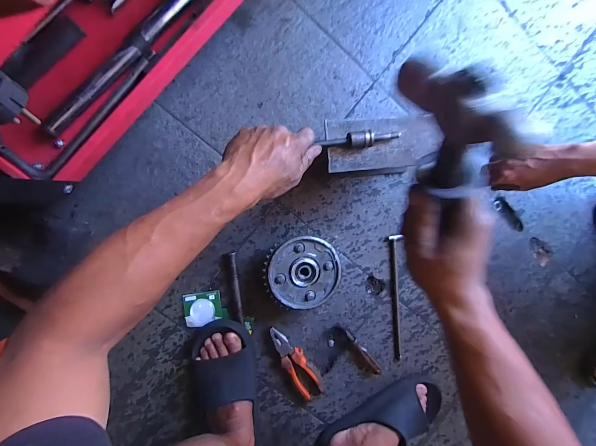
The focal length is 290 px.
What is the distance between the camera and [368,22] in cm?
54.5

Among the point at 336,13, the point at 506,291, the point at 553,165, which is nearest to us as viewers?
the point at 553,165

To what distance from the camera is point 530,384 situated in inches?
10.75

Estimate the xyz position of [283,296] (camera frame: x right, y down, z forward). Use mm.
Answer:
(-25, 129, 511)

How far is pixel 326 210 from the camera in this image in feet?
1.870

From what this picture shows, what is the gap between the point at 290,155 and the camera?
0.348 metres

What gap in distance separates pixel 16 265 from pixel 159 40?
0.418 metres

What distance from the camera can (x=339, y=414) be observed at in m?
0.606

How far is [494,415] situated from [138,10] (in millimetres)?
684

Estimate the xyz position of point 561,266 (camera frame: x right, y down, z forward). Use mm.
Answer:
(595, 99, 656)

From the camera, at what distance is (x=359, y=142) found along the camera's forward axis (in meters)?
0.395

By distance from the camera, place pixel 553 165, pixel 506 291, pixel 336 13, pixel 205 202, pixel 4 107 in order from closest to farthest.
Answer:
pixel 4 107 < pixel 205 202 < pixel 553 165 < pixel 336 13 < pixel 506 291

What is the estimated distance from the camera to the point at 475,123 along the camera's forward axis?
7.01 inches

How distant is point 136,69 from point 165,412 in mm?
603

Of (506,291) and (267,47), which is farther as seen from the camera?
(506,291)

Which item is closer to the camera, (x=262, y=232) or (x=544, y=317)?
(x=262, y=232)

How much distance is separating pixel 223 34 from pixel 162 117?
0.182 m

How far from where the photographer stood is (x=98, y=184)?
1.655 ft

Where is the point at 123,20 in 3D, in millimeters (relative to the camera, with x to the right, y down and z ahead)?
(-262, -305, 438)

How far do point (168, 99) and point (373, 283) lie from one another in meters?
0.521

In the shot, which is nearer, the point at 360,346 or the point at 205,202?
the point at 205,202

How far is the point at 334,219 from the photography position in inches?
22.59

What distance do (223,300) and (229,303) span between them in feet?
0.043
